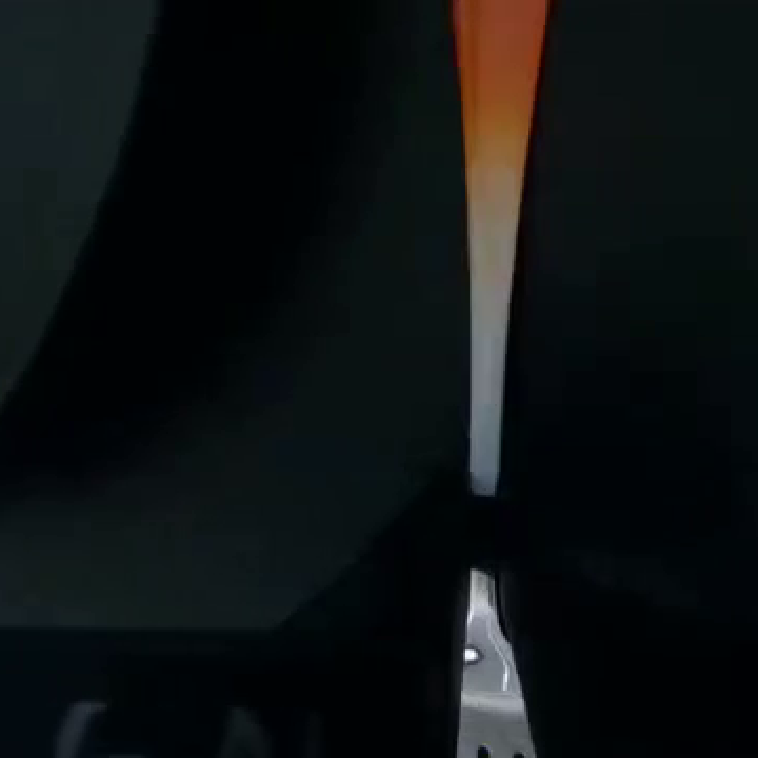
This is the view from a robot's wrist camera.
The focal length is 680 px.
how far ahead along the gripper direction is the orange handle seen at (491,87)
In centimetres, please. Tell me briefly.
Answer:
2.1 cm or so.
Before grasping the orange handle seen at (491,87), what lateral and vertical alignment move is needed, in centimetres? Reply in plain English.
Answer:
0.1 cm to the left and 6.3 cm up in the tool frame.
